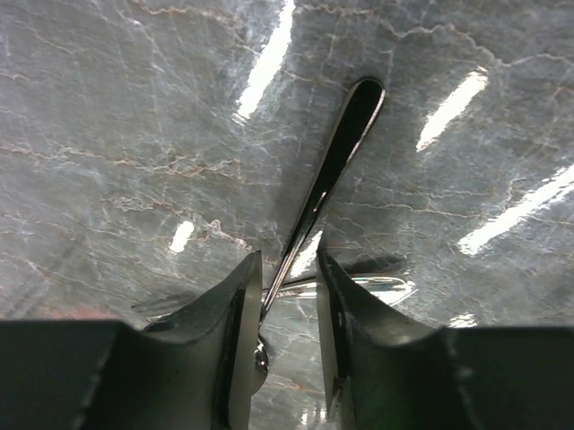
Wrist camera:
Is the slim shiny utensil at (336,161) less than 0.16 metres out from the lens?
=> Yes
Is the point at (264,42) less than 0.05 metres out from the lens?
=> No
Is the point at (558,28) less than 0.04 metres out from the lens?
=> No
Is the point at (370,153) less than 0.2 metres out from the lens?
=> Yes
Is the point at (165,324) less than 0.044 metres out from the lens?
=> No
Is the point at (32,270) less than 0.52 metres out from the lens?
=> Yes
